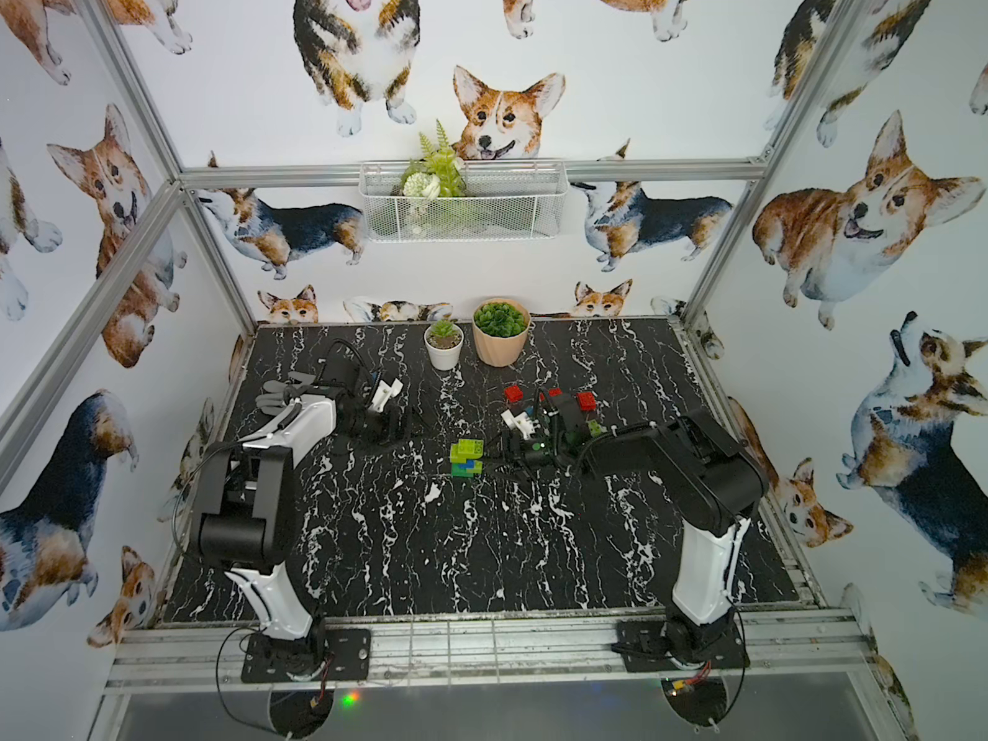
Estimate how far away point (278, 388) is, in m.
1.099
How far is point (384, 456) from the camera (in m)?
0.989
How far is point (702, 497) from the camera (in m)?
0.520
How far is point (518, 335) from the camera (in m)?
1.056
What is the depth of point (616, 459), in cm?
69.0
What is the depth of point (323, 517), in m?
0.907
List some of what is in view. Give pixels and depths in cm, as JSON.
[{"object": "grey work glove", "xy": [271, 400], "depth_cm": 107.9}, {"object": "small white plant pot", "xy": [444, 341], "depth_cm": 109.9}, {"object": "large beige plant pot", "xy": [500, 327], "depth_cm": 107.1}]
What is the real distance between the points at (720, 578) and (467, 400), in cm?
60.7
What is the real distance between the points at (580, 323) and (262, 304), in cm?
84.9
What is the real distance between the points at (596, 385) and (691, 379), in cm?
23.4
